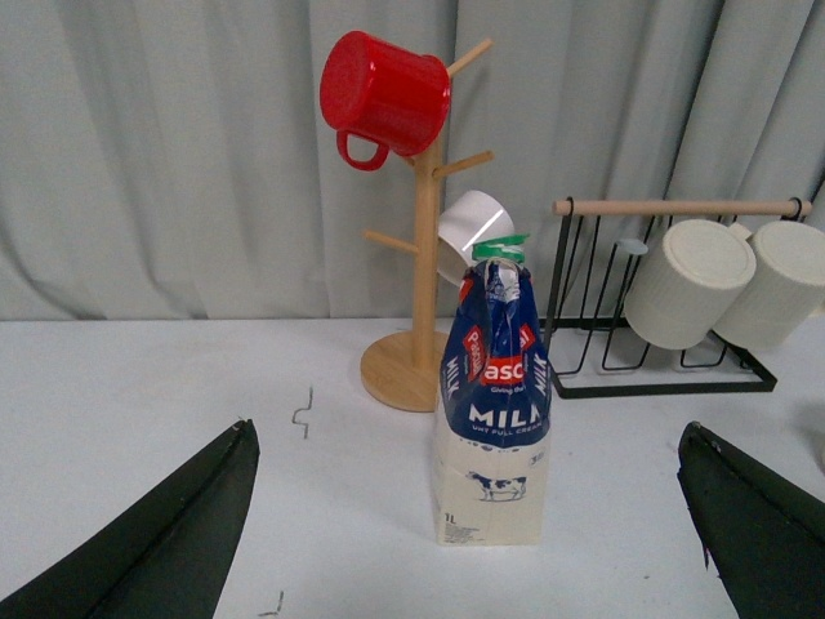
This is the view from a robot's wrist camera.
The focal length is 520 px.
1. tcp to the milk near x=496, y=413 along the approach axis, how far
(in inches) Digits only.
5.5
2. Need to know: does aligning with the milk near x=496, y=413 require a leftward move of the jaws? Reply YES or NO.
NO
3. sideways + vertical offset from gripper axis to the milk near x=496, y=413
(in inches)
right 1.5 and down 4.6
